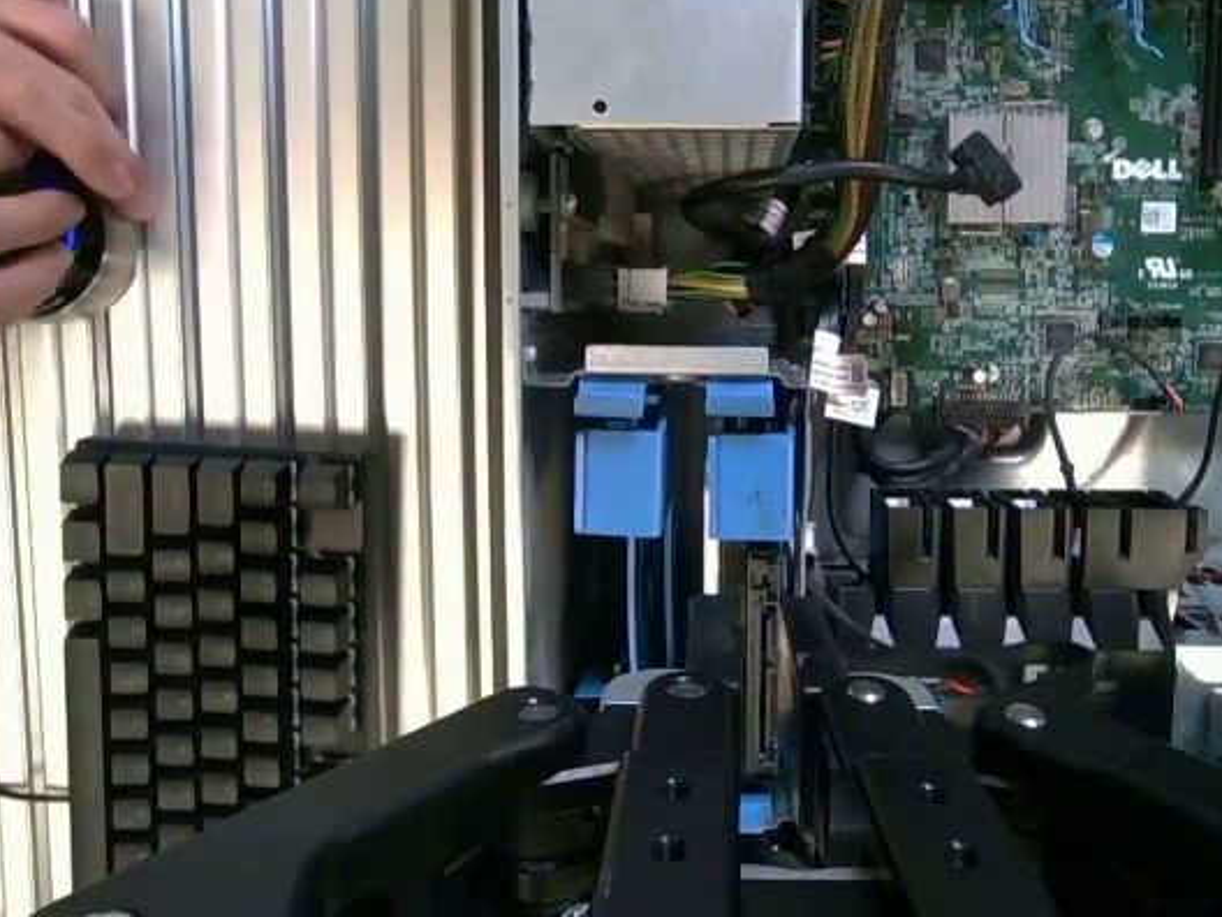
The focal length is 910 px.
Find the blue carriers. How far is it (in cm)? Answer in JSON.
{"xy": [751, 485], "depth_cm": 22.2}
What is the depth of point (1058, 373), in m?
0.35
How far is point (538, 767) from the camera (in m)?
0.10
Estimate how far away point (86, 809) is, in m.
0.37
